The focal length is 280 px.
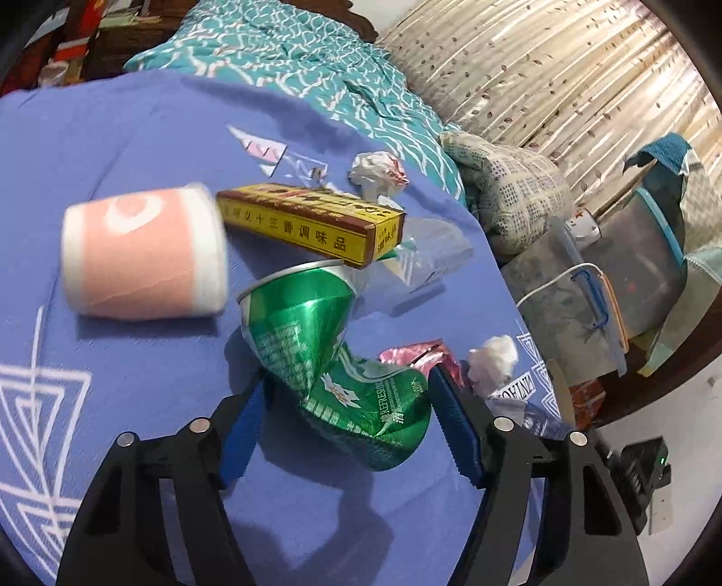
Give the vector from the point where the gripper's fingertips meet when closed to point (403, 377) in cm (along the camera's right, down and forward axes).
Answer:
(2.3, -0.1, -1.0)

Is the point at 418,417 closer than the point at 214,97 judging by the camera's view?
Yes

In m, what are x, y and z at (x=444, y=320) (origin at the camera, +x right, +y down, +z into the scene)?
(0.097, 0.020, 0.285)

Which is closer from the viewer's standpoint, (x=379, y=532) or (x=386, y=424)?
(x=386, y=424)

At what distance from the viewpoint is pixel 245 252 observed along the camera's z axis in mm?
180

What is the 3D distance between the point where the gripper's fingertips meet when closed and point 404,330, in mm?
115

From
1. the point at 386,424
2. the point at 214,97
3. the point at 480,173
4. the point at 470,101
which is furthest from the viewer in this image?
the point at 470,101

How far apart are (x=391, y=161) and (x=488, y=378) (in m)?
0.299

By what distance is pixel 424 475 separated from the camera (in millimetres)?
165

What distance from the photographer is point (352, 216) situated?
0.450ft

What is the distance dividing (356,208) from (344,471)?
0.153m

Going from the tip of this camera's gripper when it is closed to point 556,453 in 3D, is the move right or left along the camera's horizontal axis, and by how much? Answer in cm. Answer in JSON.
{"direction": "right", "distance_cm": 6.3}

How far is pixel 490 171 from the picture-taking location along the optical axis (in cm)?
60.7

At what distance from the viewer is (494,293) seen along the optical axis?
1.430 feet

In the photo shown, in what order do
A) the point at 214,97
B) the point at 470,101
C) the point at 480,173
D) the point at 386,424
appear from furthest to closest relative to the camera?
the point at 470,101
the point at 480,173
the point at 214,97
the point at 386,424

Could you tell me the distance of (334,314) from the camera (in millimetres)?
111

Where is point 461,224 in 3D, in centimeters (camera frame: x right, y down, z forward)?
(21.4, -15.6, 50.8)

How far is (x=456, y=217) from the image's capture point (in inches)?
19.78

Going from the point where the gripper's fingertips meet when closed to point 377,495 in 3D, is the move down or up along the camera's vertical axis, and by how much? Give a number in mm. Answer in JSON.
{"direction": "down", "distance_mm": 84}

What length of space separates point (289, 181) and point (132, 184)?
0.522ft

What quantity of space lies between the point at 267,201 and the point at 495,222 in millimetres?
669

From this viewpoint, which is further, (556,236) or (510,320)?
(556,236)

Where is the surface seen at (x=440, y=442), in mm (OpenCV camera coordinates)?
(68, 111, 191)

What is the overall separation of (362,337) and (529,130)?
4.771 ft

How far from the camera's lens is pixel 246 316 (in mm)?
107

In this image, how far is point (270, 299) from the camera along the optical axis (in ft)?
0.342

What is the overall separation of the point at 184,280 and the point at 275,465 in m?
0.101
